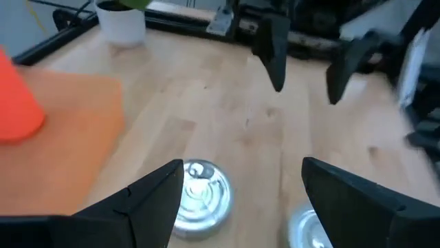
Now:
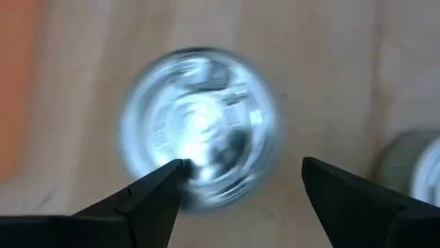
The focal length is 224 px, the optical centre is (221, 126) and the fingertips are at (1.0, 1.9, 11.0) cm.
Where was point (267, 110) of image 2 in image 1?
[228, 193]
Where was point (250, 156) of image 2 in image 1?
[220, 210]
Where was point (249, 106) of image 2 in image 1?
[219, 186]
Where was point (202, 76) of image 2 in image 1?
[199, 172]
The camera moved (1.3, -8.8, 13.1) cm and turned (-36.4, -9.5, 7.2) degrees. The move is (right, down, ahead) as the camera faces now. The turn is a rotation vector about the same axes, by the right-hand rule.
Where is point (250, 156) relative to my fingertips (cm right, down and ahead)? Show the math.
Same point in image 1: (220, 210)
Lens distortion: small
Corrected for the turn = (220, 210) rotated by (36.4, 9.5, -7.2) degrees = (259, 60)
Disparity in y = 60 - 156 = -96 px
Pixels from centre = 60 - 126 = -66 px
Depth = (focal length · move down - pixels from centre · move ahead) / disparity = (224 · (-8.8) - (-66) · 13.1) / (-96) = (-1971.2 - (-864.6)) / (-96) = -1106.6 / (-96) = 11.5 cm
Right of the camera = (x - centre x) · depth / focal length = (250 - 221) · 11.5 / 224 = 1.5 cm
Down from the camera = (y - centre y) · depth / focal length = (156 - 126) · 11.5 / 224 = 1.5 cm
From the fingertips = (right, down, depth) - fingertips = (1.5, 1.5, 11.5) - (1.0, 1.9, 11.0) = (0.5, -0.4, 0.5) cm
Between the fingers? maybe
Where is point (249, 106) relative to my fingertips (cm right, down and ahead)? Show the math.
Same point in image 1: (219, 186)
Lens distortion: small
Corrected for the turn = (219, 186) rotated by (36.4, 9.5, -7.2) degrees = (257, 35)
Disparity in y = 35 - 106 = -71 px
Pixels from centre = 35 - 126 = -91 px
Depth = (focal length · move down - pixels from centre · move ahead) / disparity = (224 · (-8.8) - (-91) · 13.1) / (-71) = (-1971.2 - (-1192.1)) / (-71) = -779.1 / (-71) = 11.0 cm
Right of the camera = (x - centre x) · depth / focal length = (249 - 221) · 11.0 / 224 = 1.4 cm
Down from the camera = (y - centre y) · depth / focal length = (106 - 126) · 11.0 / 224 = -1.0 cm
From the fingertips = (right, down, depth) - fingertips = (1.4, -1.0, 11.0) - (1.0, 1.9, 11.0) = (0.4, -2.9, 0.0) cm
Between the fingers? no
